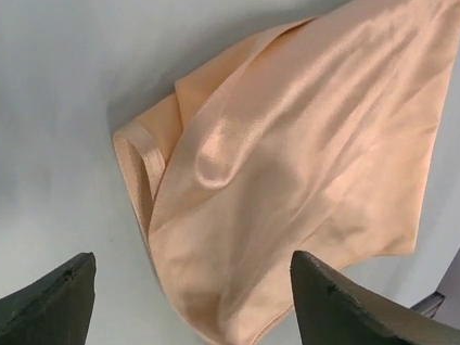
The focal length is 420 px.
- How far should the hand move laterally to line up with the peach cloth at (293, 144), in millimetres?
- 59 millimetres right
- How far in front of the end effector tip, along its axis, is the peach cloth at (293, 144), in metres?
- 0.10 metres
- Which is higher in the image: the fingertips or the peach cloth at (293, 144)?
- the peach cloth at (293, 144)
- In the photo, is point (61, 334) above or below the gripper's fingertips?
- below
